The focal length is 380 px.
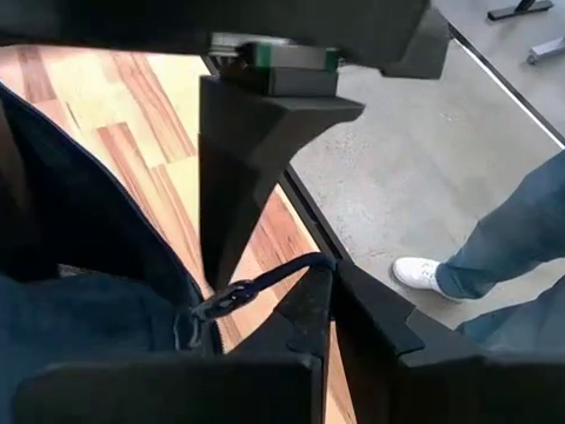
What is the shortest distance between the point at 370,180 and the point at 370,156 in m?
0.125

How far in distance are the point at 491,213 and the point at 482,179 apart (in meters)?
0.696

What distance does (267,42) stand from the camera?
0.103 m

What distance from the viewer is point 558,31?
233.2 centimetres

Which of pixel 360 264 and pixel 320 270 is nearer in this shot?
pixel 320 270

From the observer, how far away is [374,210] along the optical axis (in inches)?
56.93

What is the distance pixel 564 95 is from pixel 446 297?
1.537 metres

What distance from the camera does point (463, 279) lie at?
1.189 meters

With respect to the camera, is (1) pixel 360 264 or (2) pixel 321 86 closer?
(2) pixel 321 86

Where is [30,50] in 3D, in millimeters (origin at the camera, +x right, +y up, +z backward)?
(-236, 151, -366)

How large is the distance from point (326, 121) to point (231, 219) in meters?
0.042

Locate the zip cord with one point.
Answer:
[263,286]

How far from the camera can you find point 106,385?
34 millimetres

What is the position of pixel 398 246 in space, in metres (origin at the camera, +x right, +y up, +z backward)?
(0.430, -0.128, -1.389)

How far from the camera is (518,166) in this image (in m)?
1.693

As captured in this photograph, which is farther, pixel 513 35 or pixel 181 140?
pixel 513 35

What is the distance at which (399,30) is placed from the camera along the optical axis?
97 mm

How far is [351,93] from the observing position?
1732mm
